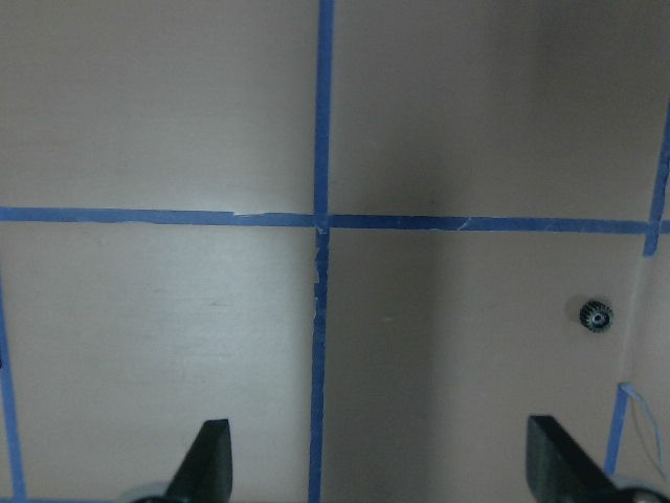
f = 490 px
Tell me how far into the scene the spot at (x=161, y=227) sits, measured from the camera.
About 35.1 cm.
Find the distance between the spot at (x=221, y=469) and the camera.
About 13.4 cm.
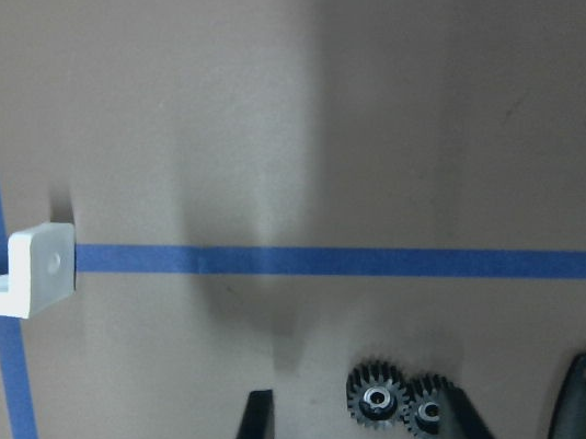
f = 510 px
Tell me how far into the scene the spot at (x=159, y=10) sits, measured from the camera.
About 15.9 cm.
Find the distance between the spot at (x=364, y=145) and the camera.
About 16.4 cm.
